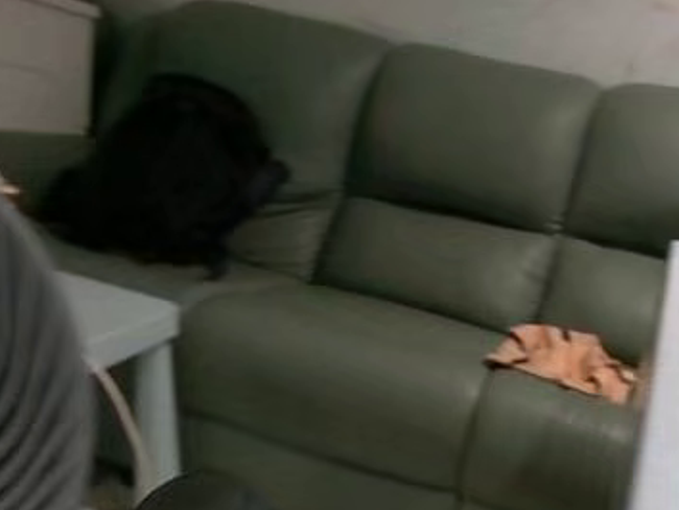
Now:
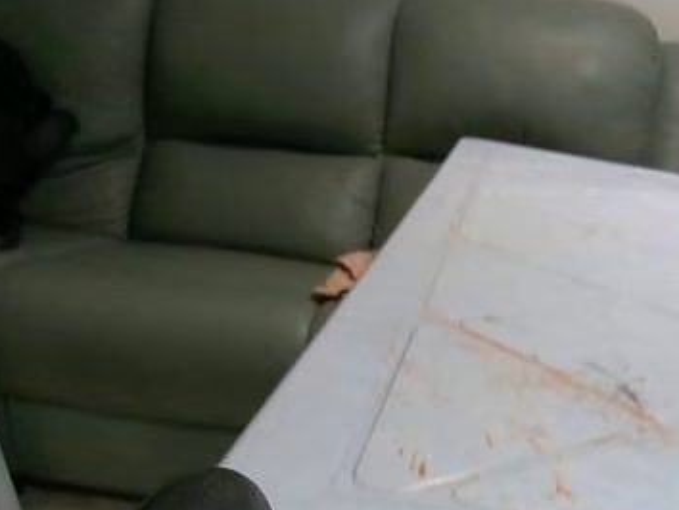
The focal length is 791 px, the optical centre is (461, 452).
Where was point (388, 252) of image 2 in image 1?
[666, 359]
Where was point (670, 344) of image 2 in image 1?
out of view
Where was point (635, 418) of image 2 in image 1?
out of view
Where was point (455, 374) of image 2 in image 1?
out of view
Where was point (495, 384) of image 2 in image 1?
out of view
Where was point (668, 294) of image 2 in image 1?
out of view
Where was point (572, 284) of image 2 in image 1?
out of view
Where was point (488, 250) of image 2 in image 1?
out of view
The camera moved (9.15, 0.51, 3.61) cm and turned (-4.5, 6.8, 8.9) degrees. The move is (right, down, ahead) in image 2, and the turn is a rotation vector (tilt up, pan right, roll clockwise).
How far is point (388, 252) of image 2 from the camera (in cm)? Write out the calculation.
Match in image 1: (666, 359)
Lens distortion: small
Corrected for the turn = (666, 359) rotated by (4.5, -6.8, -8.9) degrees = (549, 275)
Parallax in x = 549 − 388 = 161 px
Pixels from centre = 549 − 461 = 88 px
Depth = (focal length × move right − pixels from centre × move ahead) / parallax = (791 × 9.15 − 88 × 3.61) / 161 = (7237.65 − 317.68) / 161 = 6919.97 / 161 = 43.0 cm
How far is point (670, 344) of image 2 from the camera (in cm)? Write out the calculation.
Match in image 1: out of view, so can't triangulate
Depth ≈ 35.9 cm
